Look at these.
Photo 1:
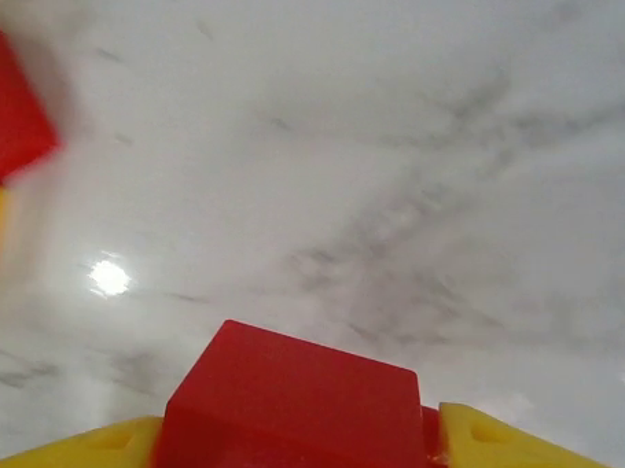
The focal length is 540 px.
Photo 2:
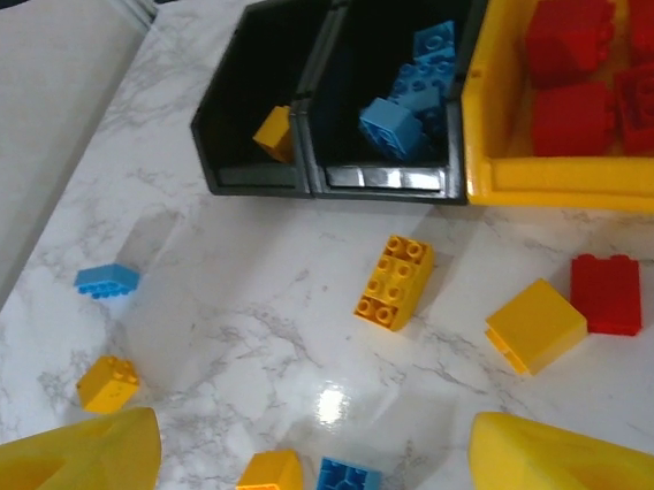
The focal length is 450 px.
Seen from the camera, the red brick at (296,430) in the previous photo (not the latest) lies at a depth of 7.8 centimetres.
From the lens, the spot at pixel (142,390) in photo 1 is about 15.7 centimetres away.
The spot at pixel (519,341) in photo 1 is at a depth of 13.7 centimetres.
